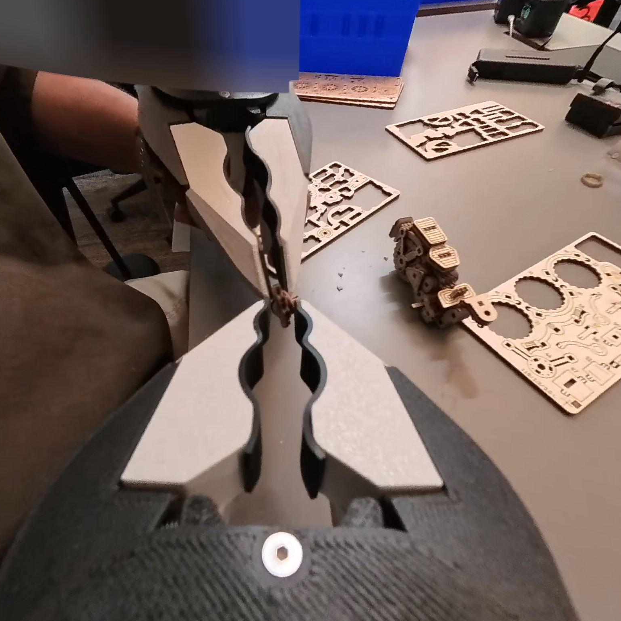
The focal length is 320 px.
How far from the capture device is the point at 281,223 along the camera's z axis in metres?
0.158

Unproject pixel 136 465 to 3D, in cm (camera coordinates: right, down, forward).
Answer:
(-3.6, 3.2, 6.2)

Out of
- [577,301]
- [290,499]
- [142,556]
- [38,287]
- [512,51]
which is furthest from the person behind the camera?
[512,51]

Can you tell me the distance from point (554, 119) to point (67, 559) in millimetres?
596

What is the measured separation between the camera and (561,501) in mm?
172

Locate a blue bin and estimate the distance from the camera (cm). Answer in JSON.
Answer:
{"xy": [358, 23], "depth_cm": 48.5}

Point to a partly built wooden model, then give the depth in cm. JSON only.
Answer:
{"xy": [429, 270], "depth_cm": 23.3}

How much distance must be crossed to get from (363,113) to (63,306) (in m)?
0.439

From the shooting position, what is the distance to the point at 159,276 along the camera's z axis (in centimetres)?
39.7

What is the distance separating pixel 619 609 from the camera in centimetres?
14.5

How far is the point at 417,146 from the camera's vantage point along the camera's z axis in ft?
1.329

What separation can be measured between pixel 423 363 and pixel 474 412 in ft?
0.134

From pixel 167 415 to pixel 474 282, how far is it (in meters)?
0.259

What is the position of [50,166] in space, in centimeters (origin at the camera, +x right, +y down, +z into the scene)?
(-26.7, -14.6, 32.1)

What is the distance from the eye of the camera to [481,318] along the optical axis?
20.1cm

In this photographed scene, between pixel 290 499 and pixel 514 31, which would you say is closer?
pixel 290 499

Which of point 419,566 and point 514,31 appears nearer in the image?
point 419,566

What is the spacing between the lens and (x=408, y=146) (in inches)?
16.08

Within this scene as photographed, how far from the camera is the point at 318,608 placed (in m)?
0.042
